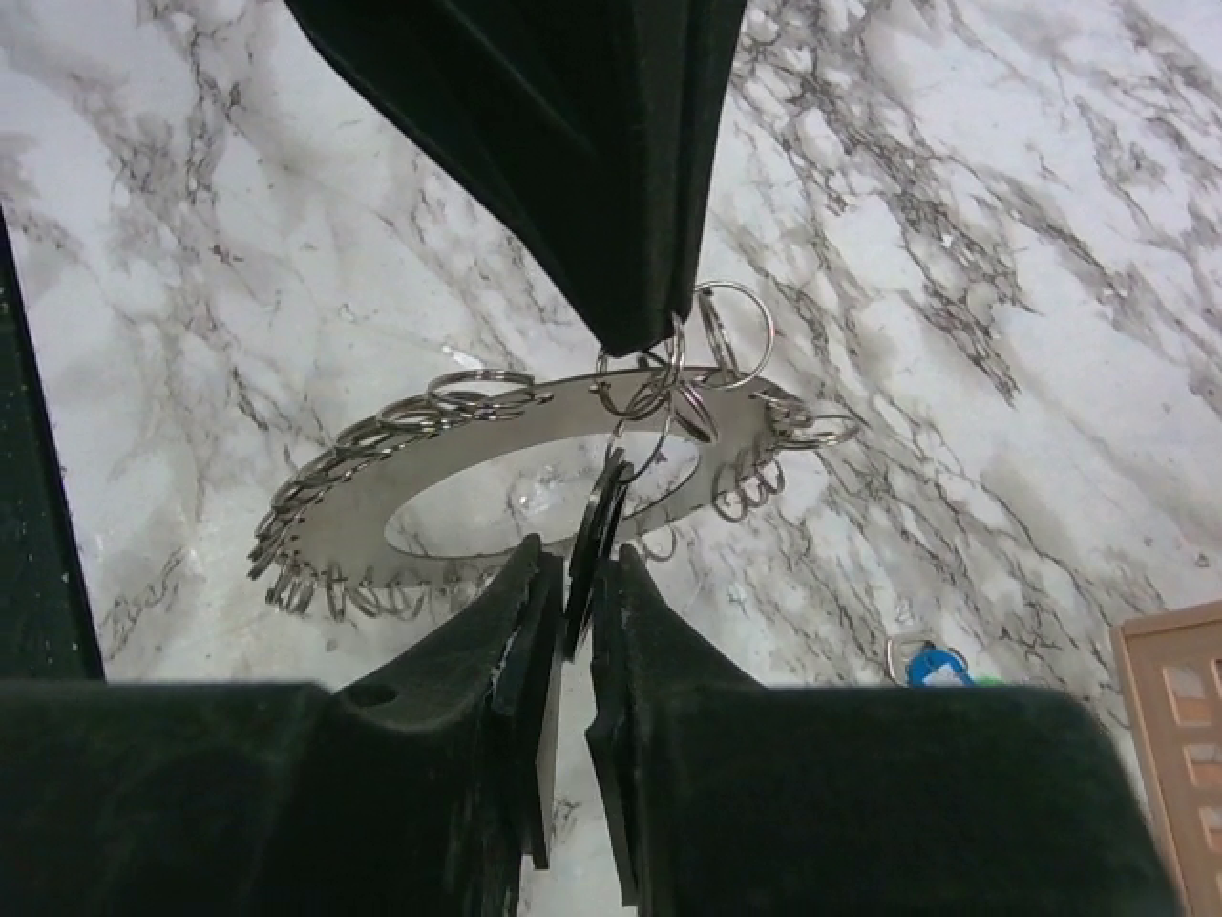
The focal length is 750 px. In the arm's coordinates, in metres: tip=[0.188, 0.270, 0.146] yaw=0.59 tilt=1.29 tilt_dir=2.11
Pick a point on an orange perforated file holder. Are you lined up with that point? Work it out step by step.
Orange perforated file holder: at (1169, 654)
Where the gripper would land, going straight down: (546, 666)
Gap right in the picture ≈ 0.231 m
Gap up in the picture ≈ 0.002 m
Picture right, in the arm's axes = (cos(yaw), sin(yaw)) = (cos(0.59), sin(0.59)) = (0.831, 0.556)
Picture up, in the arm's axes = (-sin(yaw), cos(yaw)) = (-0.556, 0.831)
Move = gap right × picture right + gap up × picture up = 0.231 × (0.831, 0.556) + 0.002 × (-0.556, 0.831) = (0.191, 0.130) m
New position = tip + move = (0.188, 0.270) + (0.191, 0.130) = (0.379, 0.400) m
Distance to move = √(0.191² + 0.130²) = 0.231 m
Lined up (within 0.02 m)? 0.231 ≥ 0.02, so no
